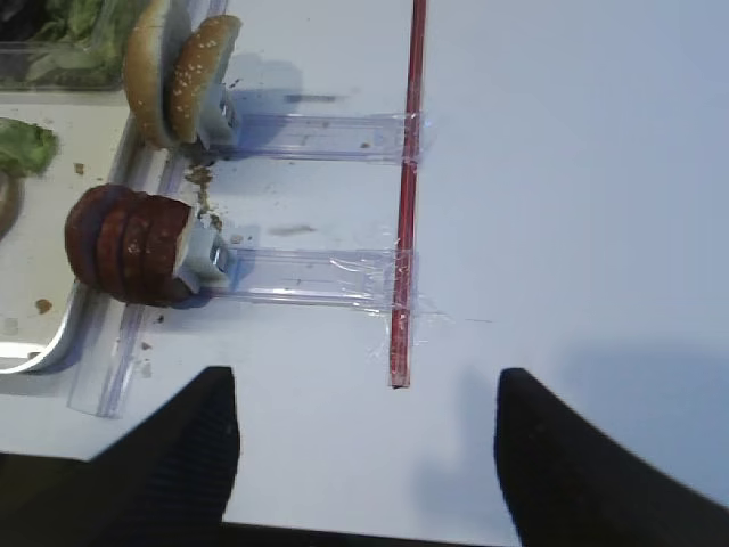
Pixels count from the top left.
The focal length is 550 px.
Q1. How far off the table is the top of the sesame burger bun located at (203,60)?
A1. It reaches 9.1 cm.

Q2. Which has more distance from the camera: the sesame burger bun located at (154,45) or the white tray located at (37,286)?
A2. That would be the white tray.

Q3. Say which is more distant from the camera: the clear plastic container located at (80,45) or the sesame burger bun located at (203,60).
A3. It's the clear plastic container.

